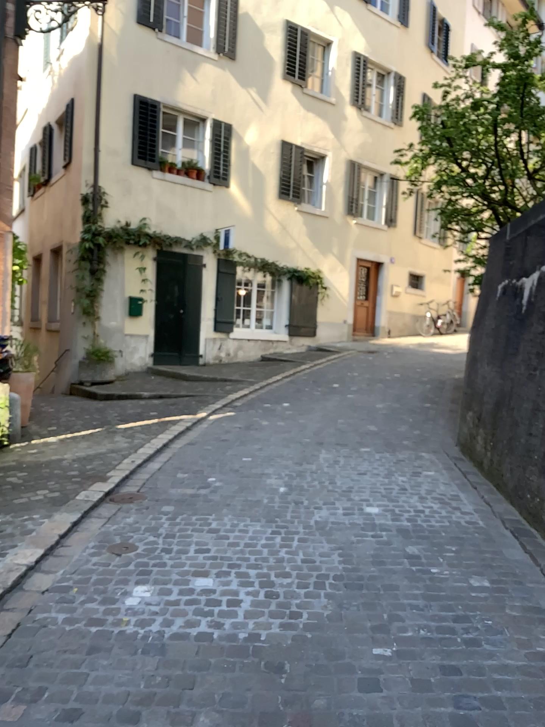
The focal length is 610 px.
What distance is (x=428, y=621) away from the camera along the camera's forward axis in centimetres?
269

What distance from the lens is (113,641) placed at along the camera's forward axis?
250cm

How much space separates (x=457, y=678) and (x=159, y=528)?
80.6 inches

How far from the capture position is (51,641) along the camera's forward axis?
2504 millimetres

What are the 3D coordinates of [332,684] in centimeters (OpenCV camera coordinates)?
(22, 119, 225)

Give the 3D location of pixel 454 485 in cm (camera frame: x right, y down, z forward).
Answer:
(141, 97, 476)

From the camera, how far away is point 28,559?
318 cm

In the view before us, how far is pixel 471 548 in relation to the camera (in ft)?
11.6

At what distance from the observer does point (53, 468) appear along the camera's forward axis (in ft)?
16.1

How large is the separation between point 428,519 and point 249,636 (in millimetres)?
1834

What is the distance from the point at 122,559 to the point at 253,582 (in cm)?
76

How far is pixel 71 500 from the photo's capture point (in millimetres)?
4215

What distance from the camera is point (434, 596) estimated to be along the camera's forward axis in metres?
2.94

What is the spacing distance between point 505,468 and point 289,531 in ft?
6.12

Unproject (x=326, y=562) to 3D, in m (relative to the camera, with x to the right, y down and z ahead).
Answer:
(0.29, 1.09, 3.31)

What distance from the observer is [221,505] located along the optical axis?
4.25 metres
